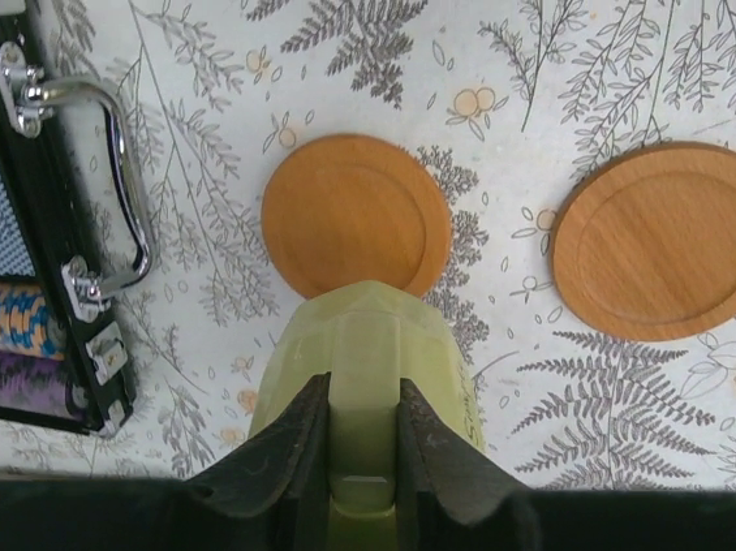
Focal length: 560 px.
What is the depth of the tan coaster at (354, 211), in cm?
26.5
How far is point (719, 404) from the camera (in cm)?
27.3
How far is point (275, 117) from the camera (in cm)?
24.6
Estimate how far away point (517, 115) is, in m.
0.223
